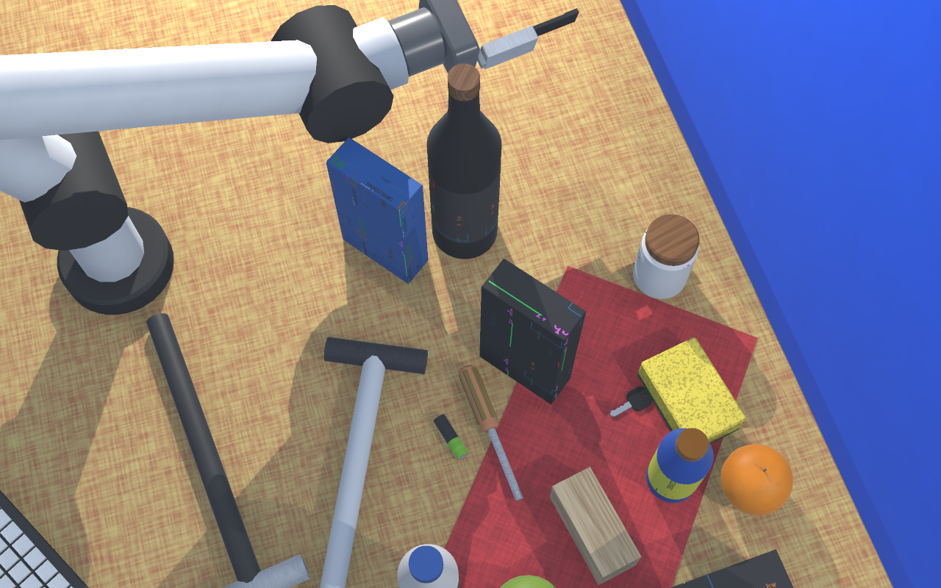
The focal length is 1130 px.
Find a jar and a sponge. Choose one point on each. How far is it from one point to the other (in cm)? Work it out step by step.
Jar: at (666, 256), depth ≈ 118.3 cm
Sponge: at (691, 391), depth ≈ 118.9 cm
Offset in the image plane ≈ 14.5 cm
Depth offset = 118.9 - 118.3 = 0.6 cm
Straight-line distance = √(offset in the image plane² + depth offset²) = √(14.5² + 0.6²) = 14.5 cm
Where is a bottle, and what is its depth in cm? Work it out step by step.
Position in the image: (679, 464)
Edge pixels: (657, 449), (702, 479)
Size in the image = √((702 - 657)² + (479 - 449)²) = 54 px
True size ≈ 5.2 cm
Depth = focal length × true size / size in the image = 1130 × 5.2 / 54 = 108.8 cm
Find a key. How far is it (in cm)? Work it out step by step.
Position in the image: (634, 401)
Edge pixels: (610, 415), (648, 393)
Size in the image = √((648 - 610)² + (415 - 393)²) = 44 px
True size ≈ 4.9 cm
Depth = focal length × true size / size in the image = 1130 × 4.9 / 44 = 125.8 cm
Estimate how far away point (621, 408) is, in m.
1.21
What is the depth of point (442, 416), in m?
1.20
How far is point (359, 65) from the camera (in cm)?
110.4
